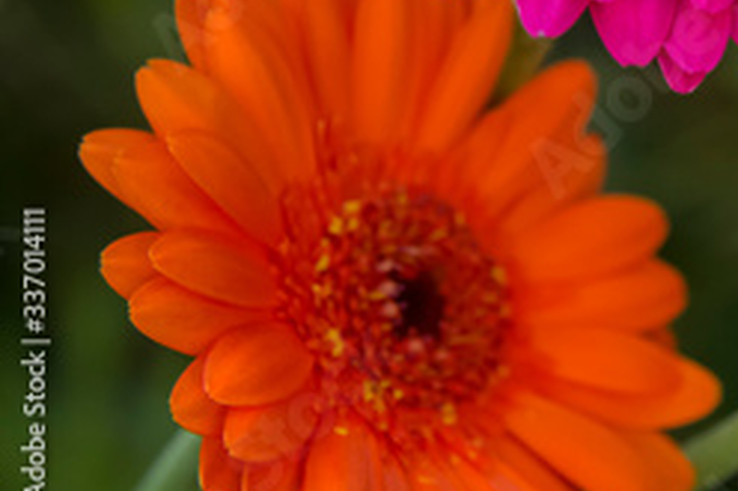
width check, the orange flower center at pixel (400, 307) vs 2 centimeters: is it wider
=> Yes.
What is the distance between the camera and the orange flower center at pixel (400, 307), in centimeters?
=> 31.6
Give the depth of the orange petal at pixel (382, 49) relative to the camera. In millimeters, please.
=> 310
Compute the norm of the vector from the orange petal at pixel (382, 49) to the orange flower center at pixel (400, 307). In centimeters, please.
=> 3.2
